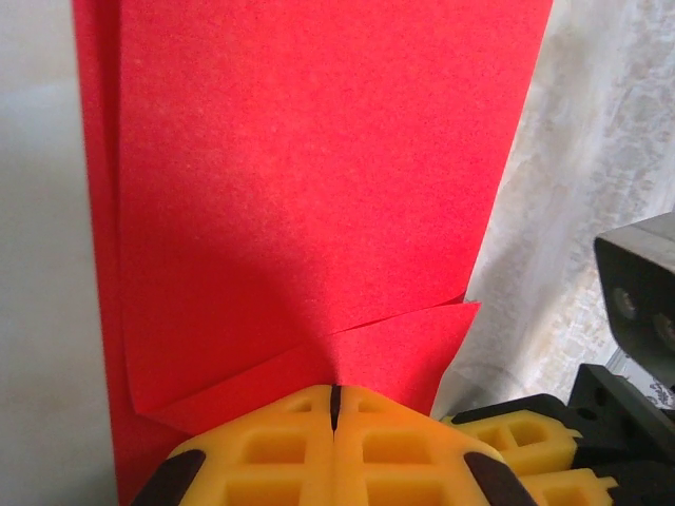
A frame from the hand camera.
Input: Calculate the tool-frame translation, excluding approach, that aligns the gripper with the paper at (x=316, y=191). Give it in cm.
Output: left: 0.3 cm and up: 5.0 cm
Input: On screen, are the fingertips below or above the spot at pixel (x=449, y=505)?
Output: above
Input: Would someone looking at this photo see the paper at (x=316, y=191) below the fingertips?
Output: no
